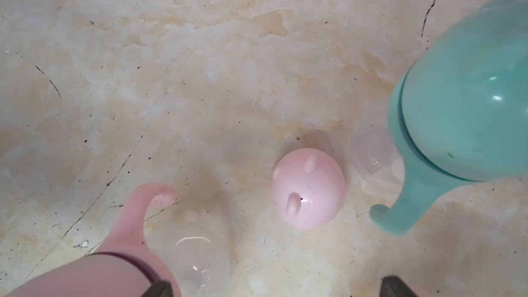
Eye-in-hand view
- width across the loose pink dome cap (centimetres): 6.2
